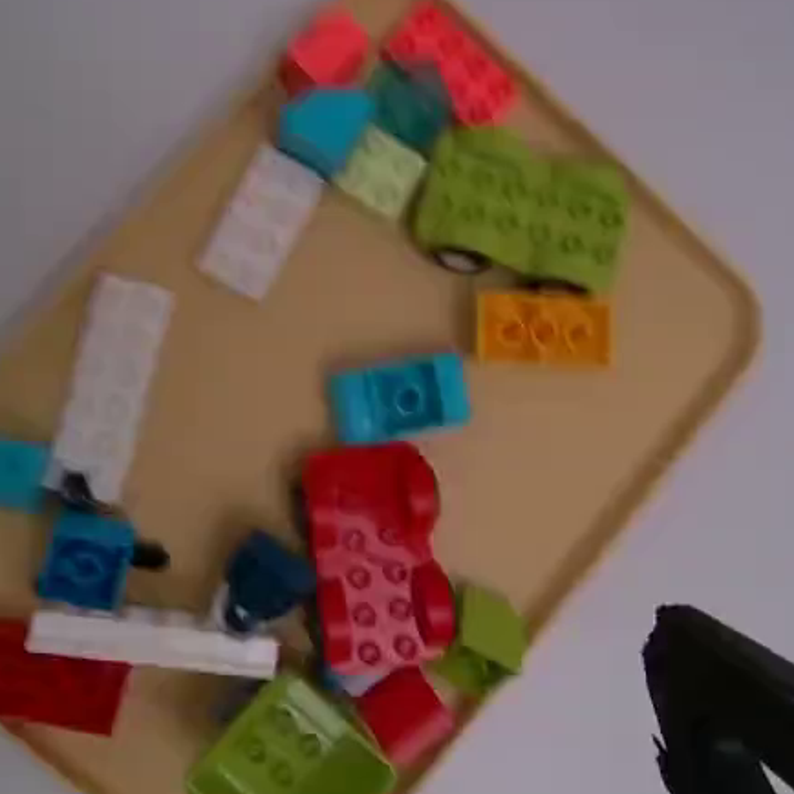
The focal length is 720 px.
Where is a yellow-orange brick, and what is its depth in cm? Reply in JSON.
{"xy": [542, 328], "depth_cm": 32.4}
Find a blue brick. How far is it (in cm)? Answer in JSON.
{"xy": [401, 397], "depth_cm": 31.7}
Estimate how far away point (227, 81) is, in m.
0.335
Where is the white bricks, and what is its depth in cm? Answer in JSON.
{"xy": [108, 383], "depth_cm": 31.4}
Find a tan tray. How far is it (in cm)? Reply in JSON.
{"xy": [222, 355], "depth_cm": 32.6}
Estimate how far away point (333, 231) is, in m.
0.332
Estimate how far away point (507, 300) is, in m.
0.320
